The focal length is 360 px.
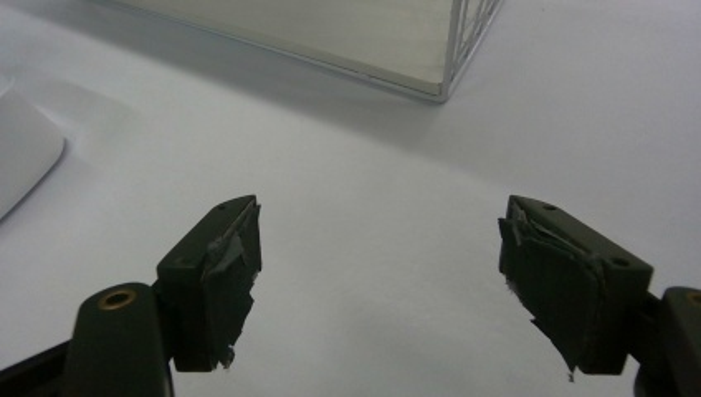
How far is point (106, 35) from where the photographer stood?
0.319 m

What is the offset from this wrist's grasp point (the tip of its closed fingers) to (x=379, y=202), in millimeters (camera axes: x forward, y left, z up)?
(88, -8, 6)

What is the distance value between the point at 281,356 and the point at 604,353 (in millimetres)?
136

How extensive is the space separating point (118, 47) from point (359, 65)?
221mm

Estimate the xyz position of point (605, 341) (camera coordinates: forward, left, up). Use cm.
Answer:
(7.0, -5.0, -2.8)

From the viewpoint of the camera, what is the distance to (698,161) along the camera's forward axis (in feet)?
0.617

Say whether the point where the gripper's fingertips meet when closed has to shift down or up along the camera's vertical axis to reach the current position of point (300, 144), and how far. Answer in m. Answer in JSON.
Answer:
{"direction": "up", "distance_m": 0.043}

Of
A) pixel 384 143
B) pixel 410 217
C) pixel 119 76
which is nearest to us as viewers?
pixel 410 217

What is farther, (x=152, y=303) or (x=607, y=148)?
(x=607, y=148)

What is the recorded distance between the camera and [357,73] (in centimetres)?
24.7

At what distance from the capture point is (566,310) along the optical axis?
76 millimetres

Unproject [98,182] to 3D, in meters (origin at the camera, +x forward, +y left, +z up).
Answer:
(0.237, 0.167, 0.011)

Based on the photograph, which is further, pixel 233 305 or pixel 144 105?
pixel 144 105

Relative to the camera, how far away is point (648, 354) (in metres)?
0.066

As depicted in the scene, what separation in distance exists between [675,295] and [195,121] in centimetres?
26.0

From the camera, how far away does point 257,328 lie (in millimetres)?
177

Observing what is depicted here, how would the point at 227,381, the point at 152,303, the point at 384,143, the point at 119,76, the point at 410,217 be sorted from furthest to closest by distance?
the point at 119,76
the point at 384,143
the point at 410,217
the point at 227,381
the point at 152,303

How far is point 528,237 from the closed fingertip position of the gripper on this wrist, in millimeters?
43

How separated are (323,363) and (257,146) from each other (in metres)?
0.137

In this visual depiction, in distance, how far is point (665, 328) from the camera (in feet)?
0.203

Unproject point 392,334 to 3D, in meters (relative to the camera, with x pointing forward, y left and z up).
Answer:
(0.167, -0.020, -0.063)

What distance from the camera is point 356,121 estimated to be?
0.758ft

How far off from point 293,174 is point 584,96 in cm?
18.3

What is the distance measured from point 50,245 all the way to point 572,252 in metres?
0.272

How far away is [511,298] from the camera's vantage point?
16.7 cm

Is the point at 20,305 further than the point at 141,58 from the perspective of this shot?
No

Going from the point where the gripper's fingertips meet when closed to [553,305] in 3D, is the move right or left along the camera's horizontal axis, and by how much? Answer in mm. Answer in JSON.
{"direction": "right", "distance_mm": 37}
